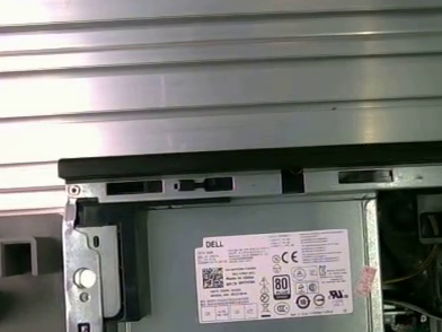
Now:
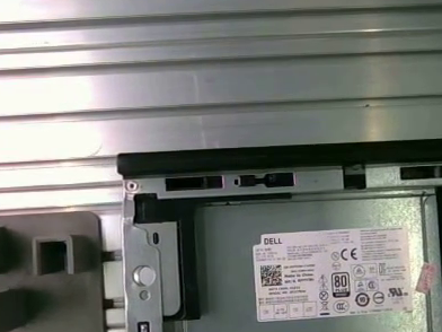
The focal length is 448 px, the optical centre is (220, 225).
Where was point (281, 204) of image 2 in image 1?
[223, 208]
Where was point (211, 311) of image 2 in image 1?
[153, 312]
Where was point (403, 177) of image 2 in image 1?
[341, 182]
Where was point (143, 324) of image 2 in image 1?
[84, 325]
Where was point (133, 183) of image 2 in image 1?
[75, 187]
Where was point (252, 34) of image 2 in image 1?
[218, 38]
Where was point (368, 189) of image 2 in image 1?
[307, 193]
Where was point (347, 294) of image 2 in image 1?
[288, 296]
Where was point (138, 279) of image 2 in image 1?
[78, 281]
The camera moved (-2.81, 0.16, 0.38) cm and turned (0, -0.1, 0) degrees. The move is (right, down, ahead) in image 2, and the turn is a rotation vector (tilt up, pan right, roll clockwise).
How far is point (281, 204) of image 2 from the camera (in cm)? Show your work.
Match in image 1: (223, 208)
Lens distortion: small
With the camera's turn undone = (223, 208) rotated by (0, 0.1, 0) degrees = (224, 208)
Shift in x = 224 − 281 = -57 px
Pixels from centre = 224 − 220 = 4 px
Depth = (focal length × move right − pixels from centre × move ahead) ÷ shift = (448 × (-2.81) − 4 × 0.38) ÷ (-57) = (-1258.88 − 1.52) ÷ (-57) = -1260.4 ÷ (-57) = 22.1 cm
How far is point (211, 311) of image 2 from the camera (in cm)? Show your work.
Match in image 1: (153, 312)
Lens distortion: small
With the camera's turn undone = (153, 312) rotated by (0, 0.1, 0) degrees = (154, 312)
Shift in x = 154 − 211 = -57 px
Pixels from centre = 154 − 220 = -66 px
Depth = (focal length × move right − pixels from centre × move ahead) ÷ shift = (448 × (-2.81) − (-66) × 0.38) ÷ (-57) = (-1258.88 − (-25.08)) ÷ (-57) = -1233.8 ÷ (-57) = 21.6 cm
